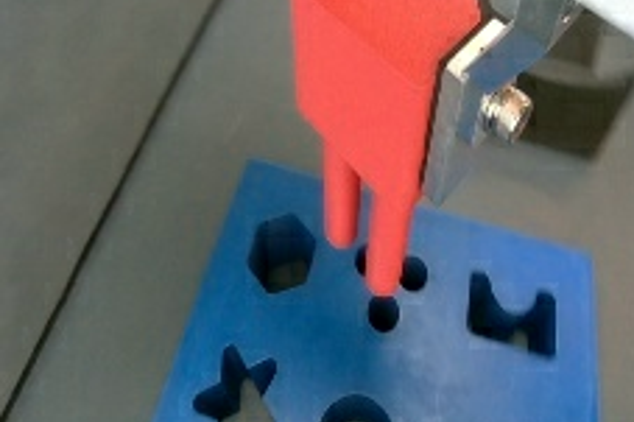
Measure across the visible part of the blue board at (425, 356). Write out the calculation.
Real span ≈ 23.6 cm
Opposite edges: (177, 356), (596, 356)
Span in pixels = 596 − 177 = 419 px
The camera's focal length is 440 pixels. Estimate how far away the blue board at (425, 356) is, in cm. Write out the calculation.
Distance from the camera = focal length × real span / span in pixels = 440 × 23.6 / 419 = 24.8 cm
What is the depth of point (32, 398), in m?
0.284
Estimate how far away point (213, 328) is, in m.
0.252
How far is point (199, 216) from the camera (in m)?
0.342
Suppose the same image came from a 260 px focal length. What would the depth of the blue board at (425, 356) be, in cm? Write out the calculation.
Distance from the camera = focal length × real span / span in pixels = 260 × 23.6 / 419 = 14.6 cm
